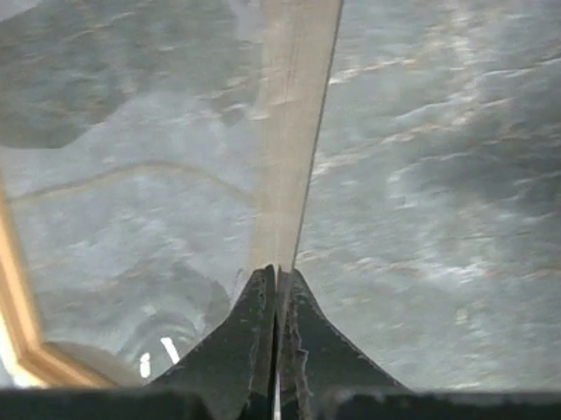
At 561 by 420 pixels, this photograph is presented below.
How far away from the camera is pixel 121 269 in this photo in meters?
0.282

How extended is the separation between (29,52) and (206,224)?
0.111 meters

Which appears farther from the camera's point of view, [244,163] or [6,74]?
[6,74]

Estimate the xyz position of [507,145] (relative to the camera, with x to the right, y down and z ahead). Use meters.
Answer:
(0.055, -0.016, 0.145)

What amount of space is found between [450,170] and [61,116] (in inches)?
6.98

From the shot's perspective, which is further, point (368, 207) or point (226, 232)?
point (226, 232)

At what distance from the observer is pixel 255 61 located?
18.3 cm

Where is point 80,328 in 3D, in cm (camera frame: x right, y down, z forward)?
(-11.2, 6.7, 33.8)

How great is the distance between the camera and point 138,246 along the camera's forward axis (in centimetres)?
26.5

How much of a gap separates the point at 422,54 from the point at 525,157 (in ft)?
0.117

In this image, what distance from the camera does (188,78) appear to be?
20.4 cm

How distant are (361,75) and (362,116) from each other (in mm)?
11

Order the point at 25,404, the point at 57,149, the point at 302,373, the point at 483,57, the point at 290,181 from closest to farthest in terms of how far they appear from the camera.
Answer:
the point at 25,404 → the point at 302,373 → the point at 483,57 → the point at 290,181 → the point at 57,149

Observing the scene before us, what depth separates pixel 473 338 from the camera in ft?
0.571

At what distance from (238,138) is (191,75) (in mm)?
27

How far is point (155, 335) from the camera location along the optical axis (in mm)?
289

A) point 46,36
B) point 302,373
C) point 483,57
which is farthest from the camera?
point 46,36

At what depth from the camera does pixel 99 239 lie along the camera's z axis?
285mm

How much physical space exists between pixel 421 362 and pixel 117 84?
5.84 inches

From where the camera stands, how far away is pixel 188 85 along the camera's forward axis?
8.07 inches

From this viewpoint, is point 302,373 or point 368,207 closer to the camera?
point 302,373

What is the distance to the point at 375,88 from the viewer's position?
16.2cm

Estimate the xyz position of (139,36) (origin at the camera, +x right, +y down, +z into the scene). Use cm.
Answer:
(-4.9, -6.1, 21.0)
